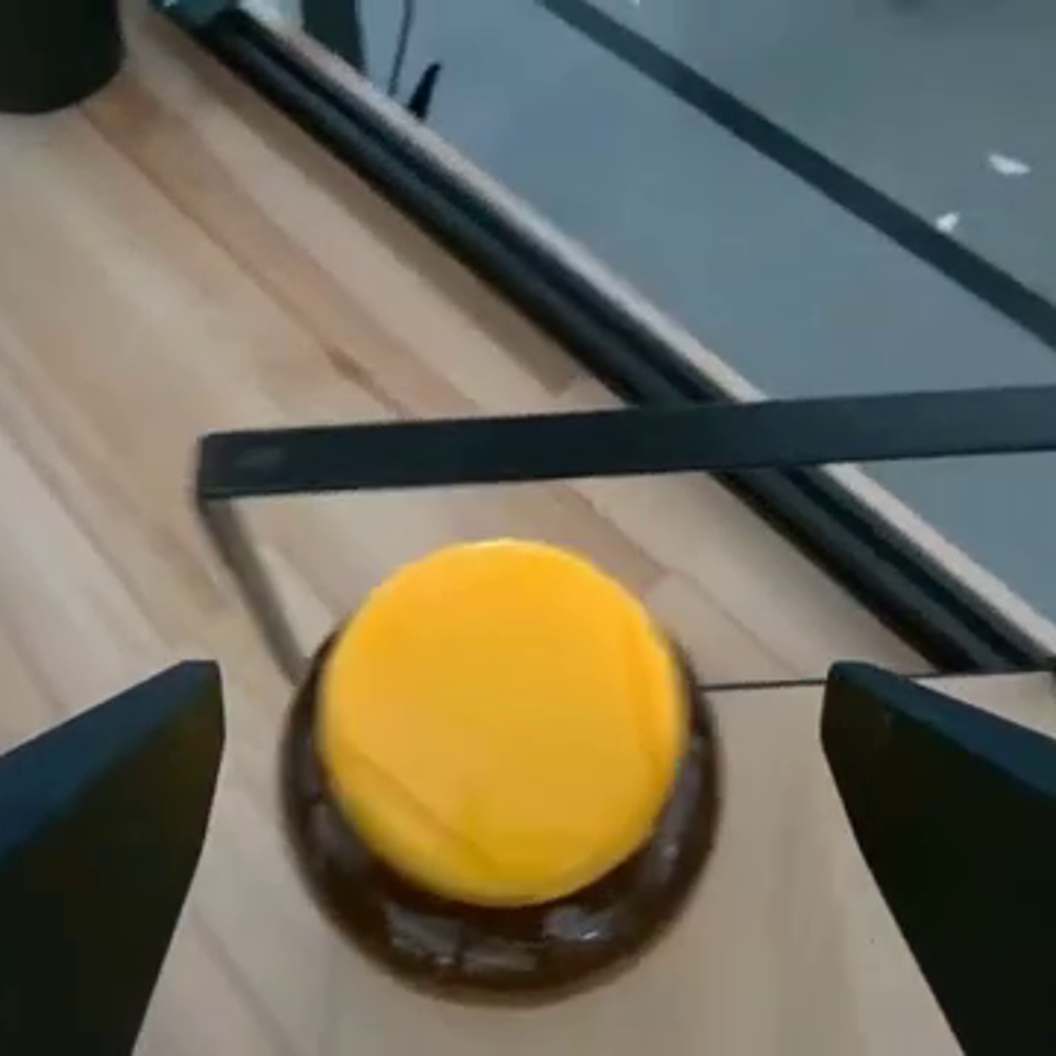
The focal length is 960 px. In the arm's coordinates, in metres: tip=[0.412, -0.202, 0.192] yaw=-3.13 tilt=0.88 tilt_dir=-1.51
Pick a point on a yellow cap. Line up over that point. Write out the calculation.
Yellow cap: at (500, 723)
Where the gripper would land: (533, 712)
Gap right in the picture ≈ -0.004 m
Gap up in the picture ≈ -0.001 m
Picture right, in the arm's axes = (cos(yaw), sin(yaw)) = (cos(-3.13), sin(-3.13)) = (-1.000, -0.012)
Picture up, in the arm's axes = (-sin(yaw), cos(yaw)) = (0.012, -1.000)
Move = gap right × picture right + gap up × picture up = -0.004 × (-1.000, -0.012) + (-0.001) × (0.012, -1.000) = (0.004, 0.001) m
Goal = tip + move = (0.412, -0.202) + (0.004, 0.001) = (0.416, -0.201) m
Distance to move = √(0.004² + 0.001²) = 0.004 m
Lined up before moving (within 0.02 m)? 0.004 < 0.02, so yes
